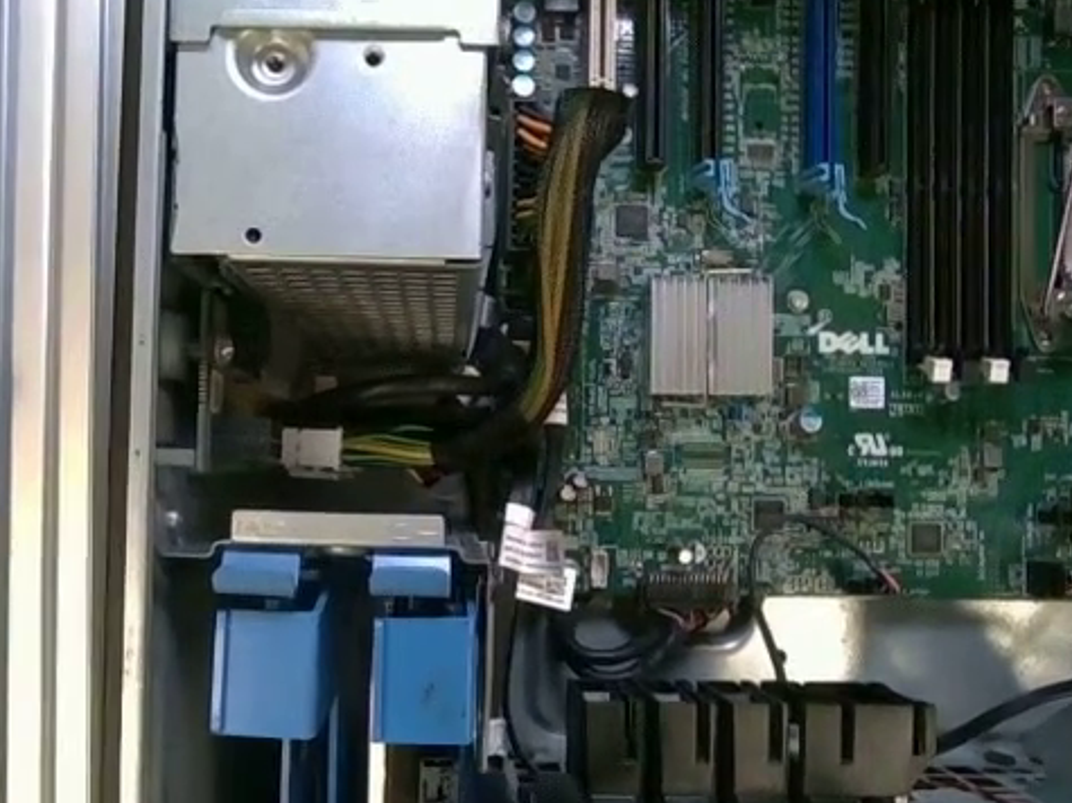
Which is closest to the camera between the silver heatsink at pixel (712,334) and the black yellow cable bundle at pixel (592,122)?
black yellow cable bundle
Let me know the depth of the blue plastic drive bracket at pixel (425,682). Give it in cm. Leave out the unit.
18.1
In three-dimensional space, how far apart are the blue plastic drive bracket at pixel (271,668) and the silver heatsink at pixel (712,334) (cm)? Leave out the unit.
20.3
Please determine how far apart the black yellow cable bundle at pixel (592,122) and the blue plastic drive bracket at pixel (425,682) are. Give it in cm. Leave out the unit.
15.8
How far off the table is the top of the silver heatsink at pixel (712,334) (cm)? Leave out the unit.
3.2
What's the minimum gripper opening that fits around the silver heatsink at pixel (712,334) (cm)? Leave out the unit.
4.2
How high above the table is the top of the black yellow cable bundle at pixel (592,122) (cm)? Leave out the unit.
10.2
